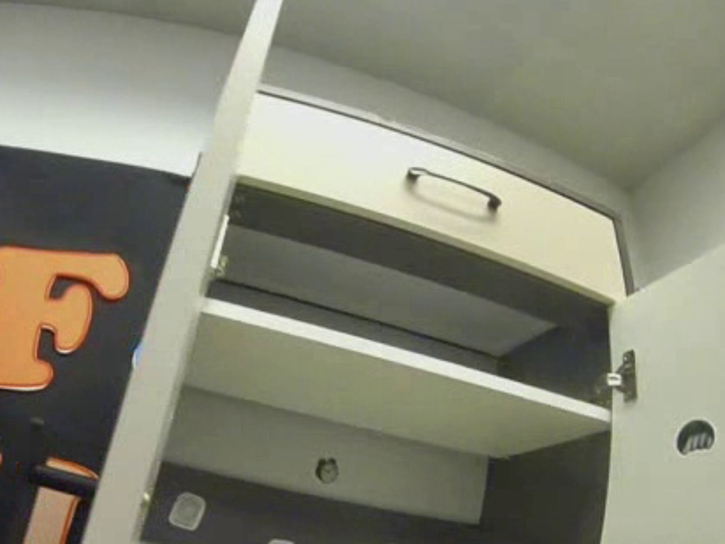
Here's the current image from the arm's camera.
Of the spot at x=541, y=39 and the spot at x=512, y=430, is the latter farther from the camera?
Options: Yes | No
No
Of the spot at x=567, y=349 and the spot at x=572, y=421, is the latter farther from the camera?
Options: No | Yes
No
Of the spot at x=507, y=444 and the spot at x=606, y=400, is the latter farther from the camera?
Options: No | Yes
No
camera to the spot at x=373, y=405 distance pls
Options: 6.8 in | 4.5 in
6.8 in
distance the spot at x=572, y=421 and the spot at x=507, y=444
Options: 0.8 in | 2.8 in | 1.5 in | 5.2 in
1.5 in
